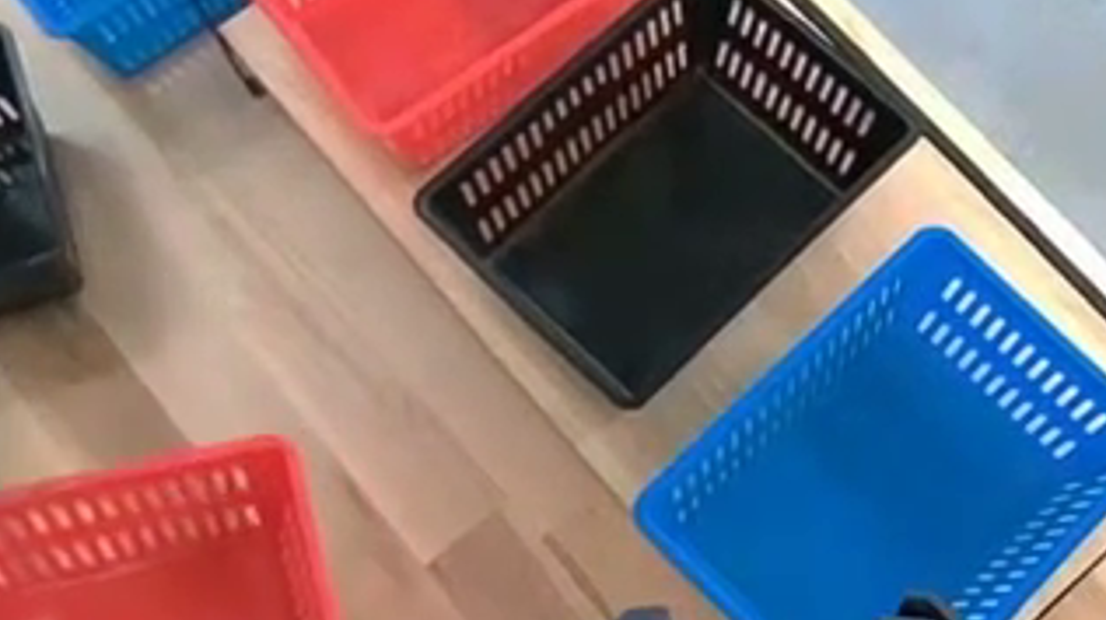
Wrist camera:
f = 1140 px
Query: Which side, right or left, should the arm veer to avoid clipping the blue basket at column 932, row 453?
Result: left
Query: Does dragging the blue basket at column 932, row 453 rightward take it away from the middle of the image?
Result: yes
